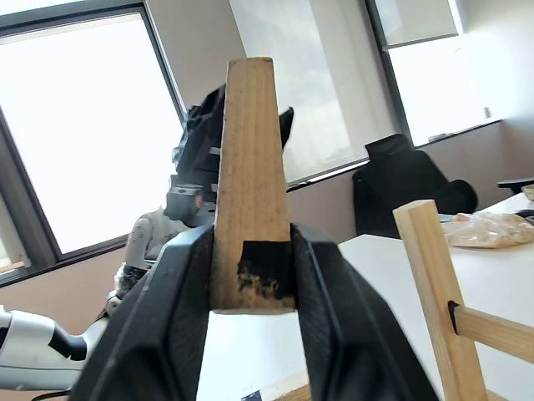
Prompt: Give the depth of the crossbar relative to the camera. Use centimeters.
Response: 11.0

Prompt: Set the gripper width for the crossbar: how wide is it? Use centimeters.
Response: 2.8

